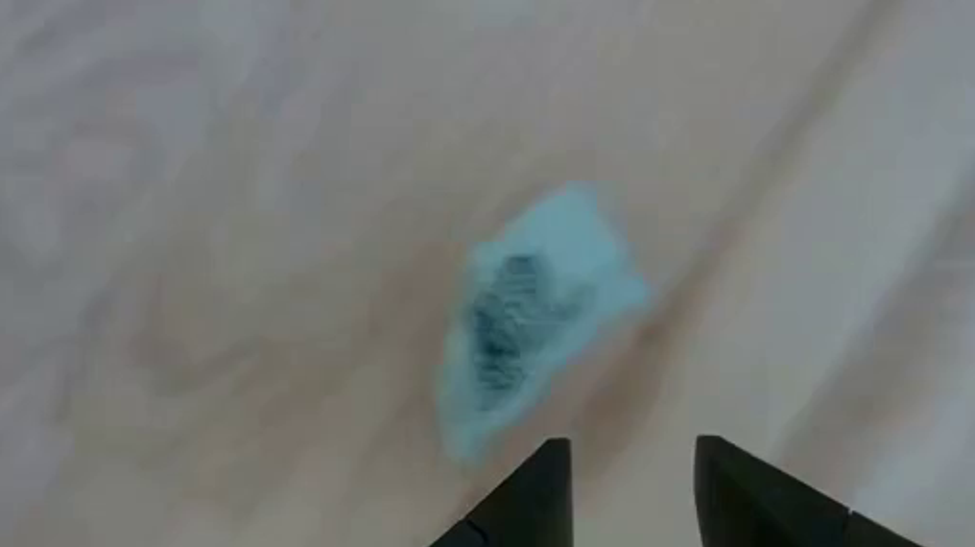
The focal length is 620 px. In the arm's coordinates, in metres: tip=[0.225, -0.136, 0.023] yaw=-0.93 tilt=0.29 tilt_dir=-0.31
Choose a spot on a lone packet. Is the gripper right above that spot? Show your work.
Lone packet: at (530, 331)
Spot straight below the gripper: (580, 405)
Offset right in the picture ≈ -0.010 m
Offset up in the picture ≈ 0.018 m
Picture right, in the arm's axes = (cos(yaw), sin(yaw)) = (cos(-0.93), sin(-0.93)) = (0.598, -0.802)
Picture up, in the arm's axes = (-sin(yaw), cos(yaw)) = (0.802, 0.598)
Move = offset right × picture right + offset up × picture up = -0.010 × (0.598, -0.802) + 0.018 × (0.802, 0.598) = (0.008, 0.019) m
Target = tip + move = (0.225, -0.136) + (0.008, 0.019) = (0.233, -0.117) m
Length of the move = √(0.008² + 0.019²) = 0.021 m
Lined up (within 0.02 m)? 0.021 ≥ 0.02, so no
